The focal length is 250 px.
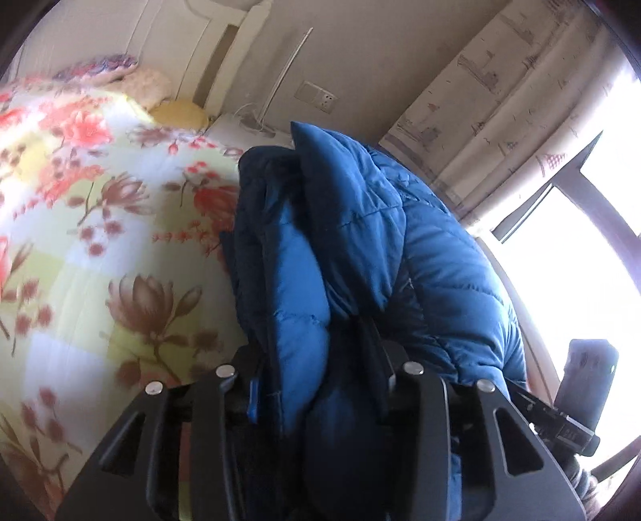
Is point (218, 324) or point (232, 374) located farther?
point (218, 324)

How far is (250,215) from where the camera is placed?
0.143 meters

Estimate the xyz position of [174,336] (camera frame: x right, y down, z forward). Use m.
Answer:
(-0.088, 0.044, 0.127)

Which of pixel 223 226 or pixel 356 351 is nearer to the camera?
pixel 356 351

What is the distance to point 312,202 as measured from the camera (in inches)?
4.90

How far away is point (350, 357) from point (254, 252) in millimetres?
76

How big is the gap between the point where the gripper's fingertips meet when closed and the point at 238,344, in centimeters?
5.8

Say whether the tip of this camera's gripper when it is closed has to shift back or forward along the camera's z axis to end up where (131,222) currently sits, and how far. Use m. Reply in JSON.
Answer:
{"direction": "forward", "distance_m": 0.025}

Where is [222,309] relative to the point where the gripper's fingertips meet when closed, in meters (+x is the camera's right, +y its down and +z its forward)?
(-0.066, -0.004, 0.028)

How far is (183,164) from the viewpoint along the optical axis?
23.5cm

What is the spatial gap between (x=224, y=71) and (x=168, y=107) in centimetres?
25.5

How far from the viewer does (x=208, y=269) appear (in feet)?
0.565

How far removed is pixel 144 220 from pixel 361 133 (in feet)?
3.529

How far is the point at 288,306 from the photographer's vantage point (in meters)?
0.095

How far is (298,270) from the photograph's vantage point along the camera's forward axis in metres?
0.105

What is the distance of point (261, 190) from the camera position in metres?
0.142

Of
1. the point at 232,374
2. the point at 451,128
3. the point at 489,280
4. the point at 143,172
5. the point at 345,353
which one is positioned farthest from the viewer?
the point at 451,128

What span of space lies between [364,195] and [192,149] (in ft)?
0.837

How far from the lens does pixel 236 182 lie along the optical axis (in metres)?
0.263

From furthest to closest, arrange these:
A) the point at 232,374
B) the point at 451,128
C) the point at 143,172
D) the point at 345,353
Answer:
the point at 451,128
the point at 143,172
the point at 345,353
the point at 232,374

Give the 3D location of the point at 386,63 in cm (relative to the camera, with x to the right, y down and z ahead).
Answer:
(28.5, -84.6, 76.3)

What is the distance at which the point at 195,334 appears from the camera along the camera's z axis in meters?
0.136

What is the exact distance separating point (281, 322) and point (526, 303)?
617 millimetres

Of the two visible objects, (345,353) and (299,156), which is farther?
(299,156)

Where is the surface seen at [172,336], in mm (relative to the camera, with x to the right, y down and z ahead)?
(-89, 44, 126)

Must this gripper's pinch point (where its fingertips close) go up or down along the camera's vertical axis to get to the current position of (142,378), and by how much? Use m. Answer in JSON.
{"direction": "down", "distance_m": 0.029}

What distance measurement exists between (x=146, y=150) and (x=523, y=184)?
28.04 inches
